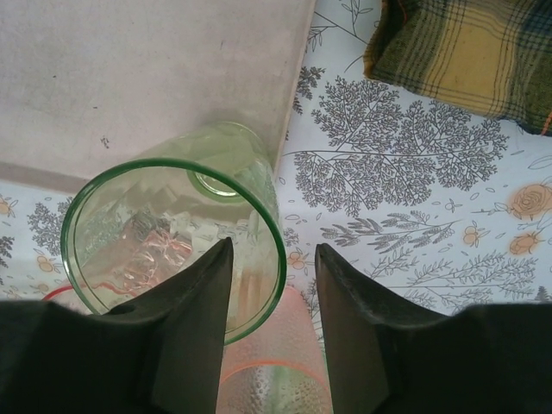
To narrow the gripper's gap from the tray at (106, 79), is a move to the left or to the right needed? Left
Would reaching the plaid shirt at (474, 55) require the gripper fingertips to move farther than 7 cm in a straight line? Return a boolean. True
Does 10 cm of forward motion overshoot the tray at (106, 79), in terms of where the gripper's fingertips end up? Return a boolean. False
